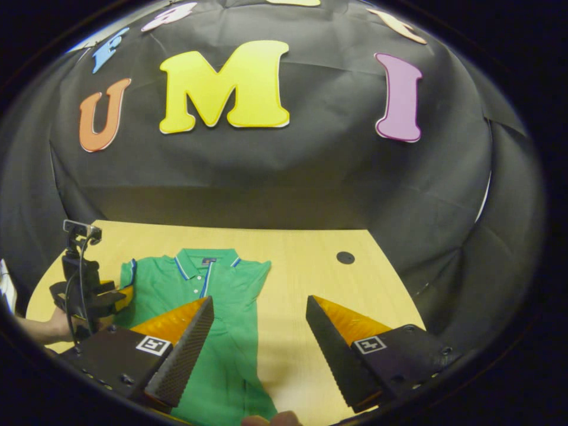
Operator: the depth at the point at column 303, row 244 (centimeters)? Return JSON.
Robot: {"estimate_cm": 54.9}
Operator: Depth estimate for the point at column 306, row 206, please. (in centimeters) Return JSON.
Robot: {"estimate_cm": 54.4}
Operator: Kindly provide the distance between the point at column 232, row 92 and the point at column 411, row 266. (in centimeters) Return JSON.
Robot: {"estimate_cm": 82.4}
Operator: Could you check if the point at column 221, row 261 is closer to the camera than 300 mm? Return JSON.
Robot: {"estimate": false}
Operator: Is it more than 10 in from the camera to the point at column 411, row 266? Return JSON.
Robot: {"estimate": true}
